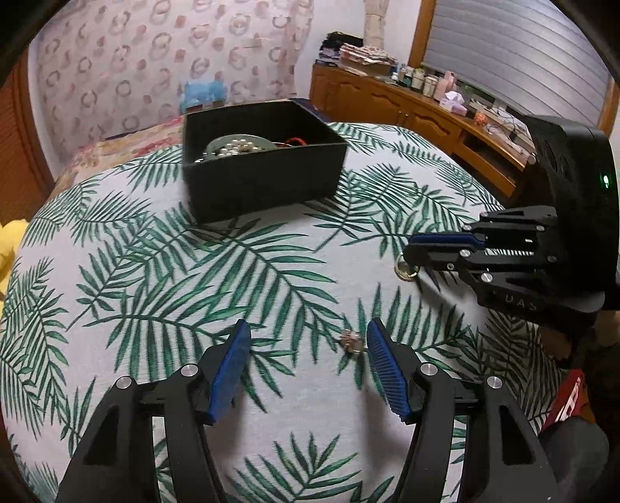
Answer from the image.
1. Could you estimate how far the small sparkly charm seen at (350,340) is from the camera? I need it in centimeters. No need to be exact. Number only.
13
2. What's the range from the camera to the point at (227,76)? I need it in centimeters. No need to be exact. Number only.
139
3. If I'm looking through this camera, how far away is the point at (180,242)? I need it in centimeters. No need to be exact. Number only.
16
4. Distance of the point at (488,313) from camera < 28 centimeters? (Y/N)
Y.
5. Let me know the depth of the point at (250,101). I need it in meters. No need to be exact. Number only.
1.64
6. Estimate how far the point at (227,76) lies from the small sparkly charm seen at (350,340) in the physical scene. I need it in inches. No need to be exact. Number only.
83
